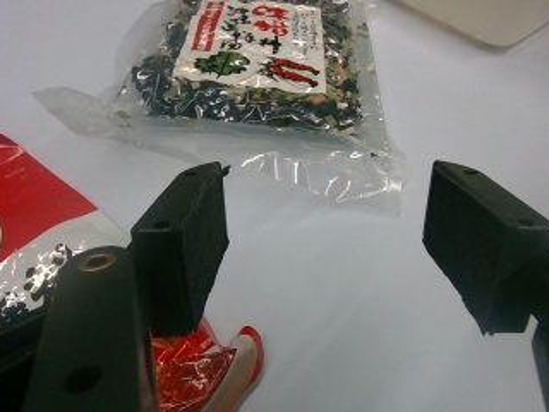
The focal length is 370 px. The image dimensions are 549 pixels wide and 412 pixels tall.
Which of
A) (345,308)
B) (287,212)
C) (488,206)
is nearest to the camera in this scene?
(488,206)

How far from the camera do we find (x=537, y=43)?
0.32 meters

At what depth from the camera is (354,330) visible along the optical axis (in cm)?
16.3

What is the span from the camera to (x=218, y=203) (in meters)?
0.10

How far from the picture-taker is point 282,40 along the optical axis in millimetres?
275

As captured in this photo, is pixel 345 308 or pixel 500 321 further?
pixel 345 308

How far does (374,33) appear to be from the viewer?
1.054 feet

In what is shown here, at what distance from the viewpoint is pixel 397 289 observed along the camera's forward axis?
17.6 centimetres

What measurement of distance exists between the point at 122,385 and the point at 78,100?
0.607 feet

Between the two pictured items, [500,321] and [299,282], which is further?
[299,282]

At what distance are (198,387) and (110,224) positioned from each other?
0.10 m

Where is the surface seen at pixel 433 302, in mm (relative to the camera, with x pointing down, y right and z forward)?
(46, 76, 172)

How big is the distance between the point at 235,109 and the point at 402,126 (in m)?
0.11

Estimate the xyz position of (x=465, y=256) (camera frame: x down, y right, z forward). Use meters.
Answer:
(0.012, 0.046, 0.086)

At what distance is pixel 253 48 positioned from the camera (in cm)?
26.5

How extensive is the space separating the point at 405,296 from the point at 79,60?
0.890 feet

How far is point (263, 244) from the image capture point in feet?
0.62
